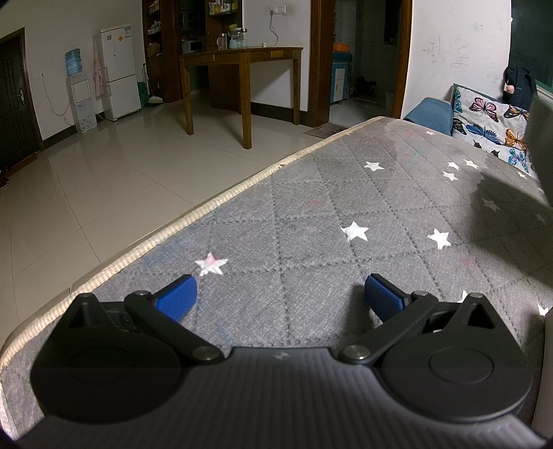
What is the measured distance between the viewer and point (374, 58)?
10.759ft

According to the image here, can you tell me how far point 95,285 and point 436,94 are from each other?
2127 mm

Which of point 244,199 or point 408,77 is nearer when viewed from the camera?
point 244,199

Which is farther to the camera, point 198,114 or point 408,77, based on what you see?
point 198,114

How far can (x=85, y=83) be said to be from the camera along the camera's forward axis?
2551 millimetres

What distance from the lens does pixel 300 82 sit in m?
2.18

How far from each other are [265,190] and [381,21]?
4.29m

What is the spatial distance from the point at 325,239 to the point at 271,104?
260.9 cm

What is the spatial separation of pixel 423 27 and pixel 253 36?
5.386ft

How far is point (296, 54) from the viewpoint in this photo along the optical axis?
196.7cm

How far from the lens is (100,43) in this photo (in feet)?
7.48

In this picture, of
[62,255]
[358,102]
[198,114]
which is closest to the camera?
[62,255]

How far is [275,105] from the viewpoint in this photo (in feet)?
8.17

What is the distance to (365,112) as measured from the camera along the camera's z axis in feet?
9.42

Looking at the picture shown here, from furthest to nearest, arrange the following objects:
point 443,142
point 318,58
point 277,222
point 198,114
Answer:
1. point 198,114
2. point 318,58
3. point 443,142
4. point 277,222

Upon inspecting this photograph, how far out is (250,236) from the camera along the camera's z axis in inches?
7.68

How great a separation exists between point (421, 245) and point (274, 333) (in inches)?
5.29

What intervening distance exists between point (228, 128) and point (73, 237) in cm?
170.9

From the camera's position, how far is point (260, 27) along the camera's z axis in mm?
2062

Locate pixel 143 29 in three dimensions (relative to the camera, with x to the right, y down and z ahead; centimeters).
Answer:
(-227.4, -308.1, 297.9)

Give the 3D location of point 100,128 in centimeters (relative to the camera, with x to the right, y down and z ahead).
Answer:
(-254.5, -122.7, 283.3)

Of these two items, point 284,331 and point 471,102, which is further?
point 471,102

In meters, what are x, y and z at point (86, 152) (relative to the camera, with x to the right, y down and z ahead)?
(-2.089, -0.670, 2.129)
